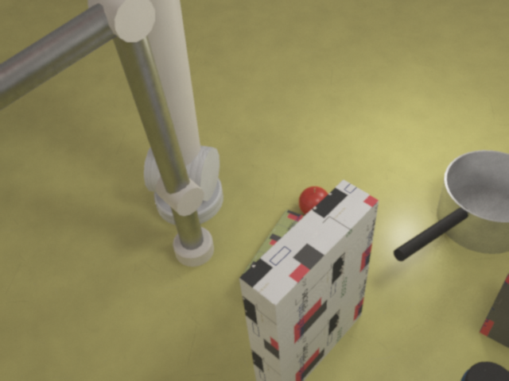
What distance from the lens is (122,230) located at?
1.093 metres

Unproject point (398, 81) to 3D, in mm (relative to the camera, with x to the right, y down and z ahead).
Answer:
(344, -261, 1337)

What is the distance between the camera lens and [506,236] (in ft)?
3.143

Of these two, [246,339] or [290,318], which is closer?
[290,318]

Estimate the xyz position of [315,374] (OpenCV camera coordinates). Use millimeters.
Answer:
(95, 288, 876)

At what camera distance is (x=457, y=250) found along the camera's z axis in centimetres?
101.0

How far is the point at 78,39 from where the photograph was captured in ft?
2.081

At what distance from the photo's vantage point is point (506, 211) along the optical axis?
1.055 meters

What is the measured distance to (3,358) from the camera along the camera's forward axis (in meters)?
0.931

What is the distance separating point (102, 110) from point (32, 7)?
58.5 centimetres

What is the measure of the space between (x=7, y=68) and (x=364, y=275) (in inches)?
21.74

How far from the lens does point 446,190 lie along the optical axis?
38.79 inches

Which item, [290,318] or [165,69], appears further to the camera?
[165,69]

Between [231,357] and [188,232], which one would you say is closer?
[231,357]

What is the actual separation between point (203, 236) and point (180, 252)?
0.169 feet

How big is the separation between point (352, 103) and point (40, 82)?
807 millimetres

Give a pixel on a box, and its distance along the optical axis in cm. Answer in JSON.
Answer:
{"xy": [309, 286], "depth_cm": 67.8}

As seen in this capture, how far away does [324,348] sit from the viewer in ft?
2.850
